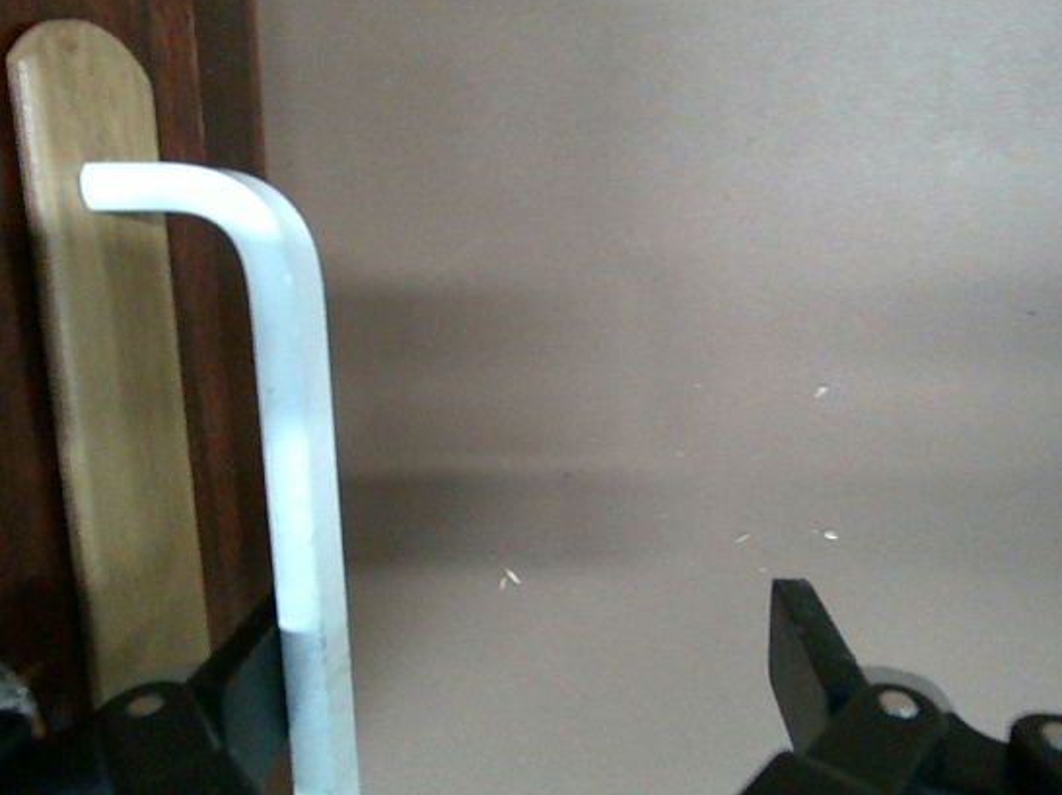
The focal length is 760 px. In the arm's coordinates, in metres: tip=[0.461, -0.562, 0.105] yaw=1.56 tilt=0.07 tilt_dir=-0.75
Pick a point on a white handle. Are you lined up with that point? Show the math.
White handle: pixel (300, 508)
Where the gripper would land: (584, 466)
Offset right in the image ≈ -0.036 m
Offset up in the image ≈ 0.041 m, after correcting for the viewing angle (in raw pixels, the point is below the landing spot)
Image right, in the arm's axes = (cos(yaw), sin(yaw)) = (cos(1.56), sin(1.56)) = (0.011, 1.000)
Image up, in the arm's axes = (-sin(yaw), cos(yaw)) = (-1.000, 0.011)
Move = offset right × image right + offset up × image up = -0.036 × (0.011, 1.000) + 0.041 × (-1.000, 0.011) = (-0.041, -0.036) m
New position = tip + move = (0.461, -0.562) + (-0.041, -0.036) = (0.420, -0.598) m
Distance to move = √((-0.041)² + (-0.036)²) = 0.055 m
Lined up (within 0.02 m)? 0.055 ≥ 0.02, so no
